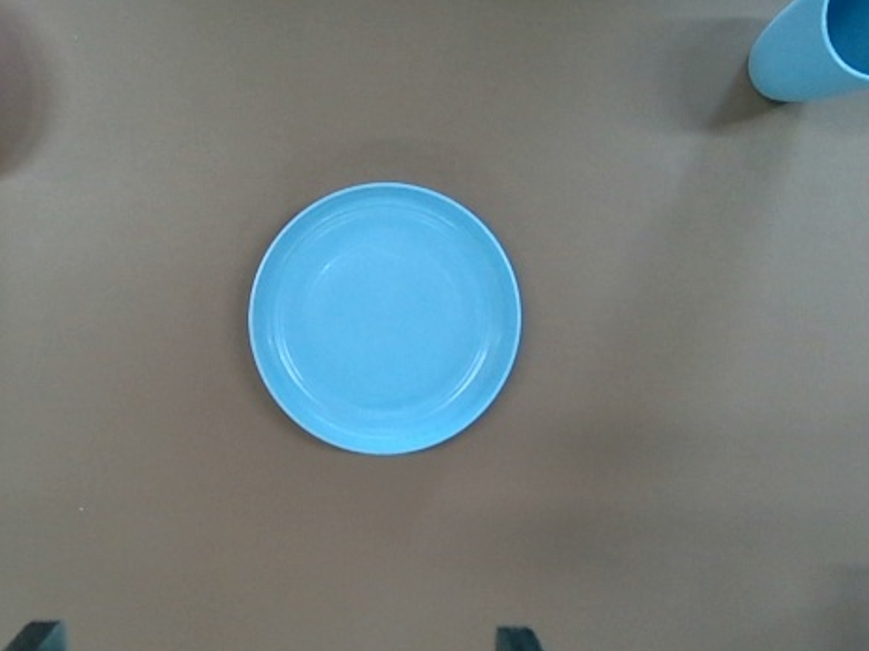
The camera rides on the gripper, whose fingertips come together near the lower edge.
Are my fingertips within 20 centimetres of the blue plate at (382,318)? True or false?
false
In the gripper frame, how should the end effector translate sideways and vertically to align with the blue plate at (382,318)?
5.0 centimetres right / 6.0 centimetres up
